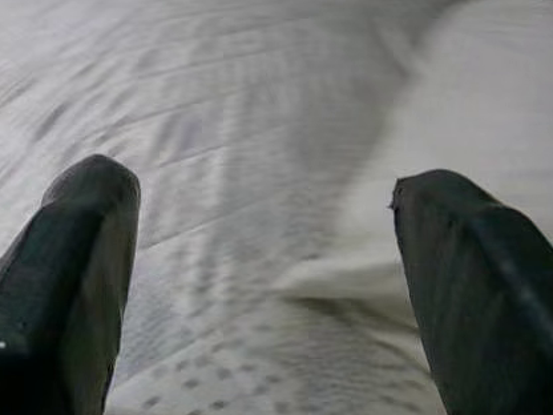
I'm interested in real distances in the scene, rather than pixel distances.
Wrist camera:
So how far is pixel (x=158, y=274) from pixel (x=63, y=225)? 387 mm
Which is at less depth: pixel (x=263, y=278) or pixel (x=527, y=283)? Pixel (x=527, y=283)
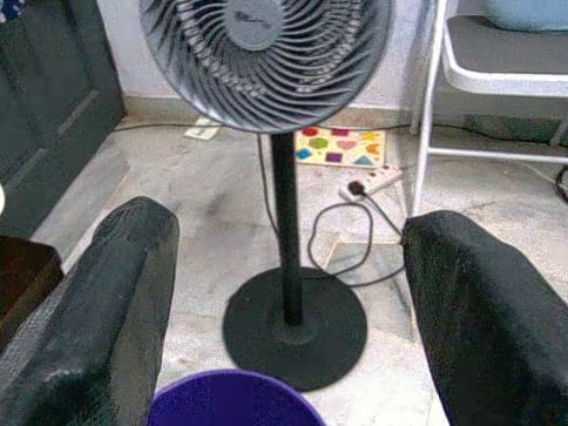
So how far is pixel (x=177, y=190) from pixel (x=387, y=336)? 681 mm
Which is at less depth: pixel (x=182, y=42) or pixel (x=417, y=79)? Pixel (x=182, y=42)
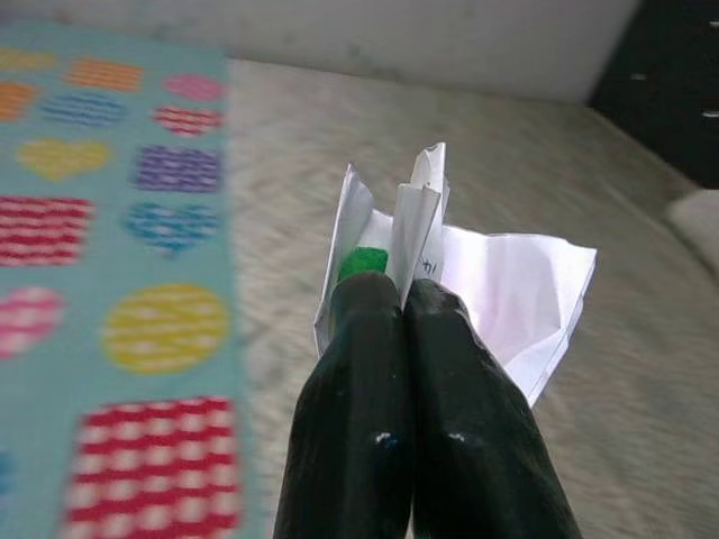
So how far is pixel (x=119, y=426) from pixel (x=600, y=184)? 1139 mm
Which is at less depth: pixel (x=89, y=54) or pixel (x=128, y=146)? Pixel (x=128, y=146)
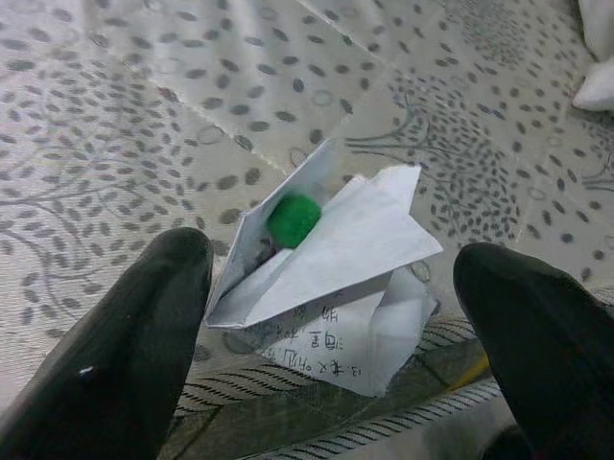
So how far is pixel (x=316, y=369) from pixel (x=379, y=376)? 23 mm
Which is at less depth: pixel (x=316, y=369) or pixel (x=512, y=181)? Pixel (x=316, y=369)
